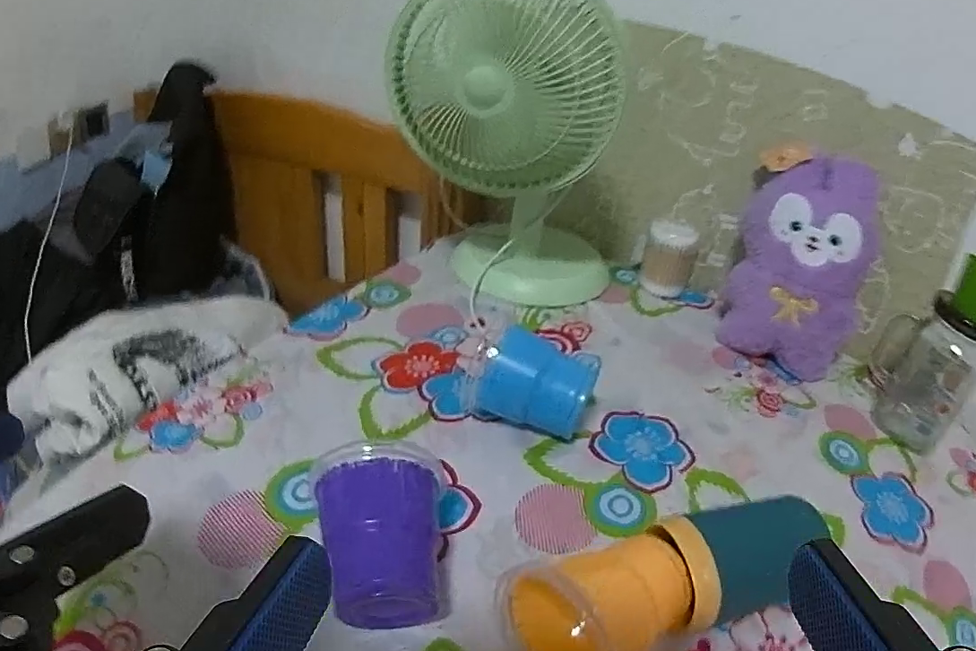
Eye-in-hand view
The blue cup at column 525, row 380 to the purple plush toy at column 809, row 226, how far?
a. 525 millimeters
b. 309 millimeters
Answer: b. 309 millimeters
